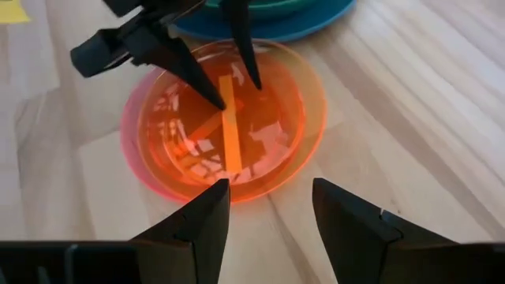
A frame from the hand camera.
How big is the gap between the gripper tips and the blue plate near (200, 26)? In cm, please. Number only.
21.5
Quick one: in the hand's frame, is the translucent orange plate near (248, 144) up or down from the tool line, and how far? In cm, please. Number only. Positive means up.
-2.1
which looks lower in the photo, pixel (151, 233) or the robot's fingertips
pixel (151, 233)
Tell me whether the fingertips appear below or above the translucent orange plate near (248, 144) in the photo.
below
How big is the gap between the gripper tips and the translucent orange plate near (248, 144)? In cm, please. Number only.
10.9
